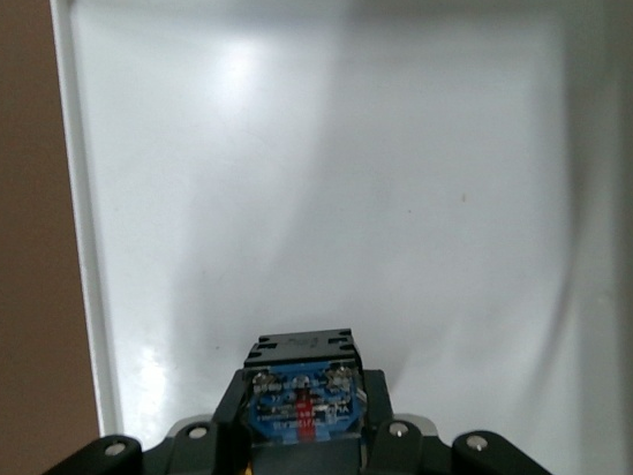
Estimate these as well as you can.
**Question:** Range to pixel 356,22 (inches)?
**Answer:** 7.1

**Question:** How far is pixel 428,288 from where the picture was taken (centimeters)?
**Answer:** 18.7

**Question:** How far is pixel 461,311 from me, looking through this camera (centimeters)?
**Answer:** 18.8

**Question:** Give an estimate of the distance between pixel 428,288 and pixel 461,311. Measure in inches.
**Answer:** 0.7

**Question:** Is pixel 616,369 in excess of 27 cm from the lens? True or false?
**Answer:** False.

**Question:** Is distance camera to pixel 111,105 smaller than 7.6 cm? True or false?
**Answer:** False.

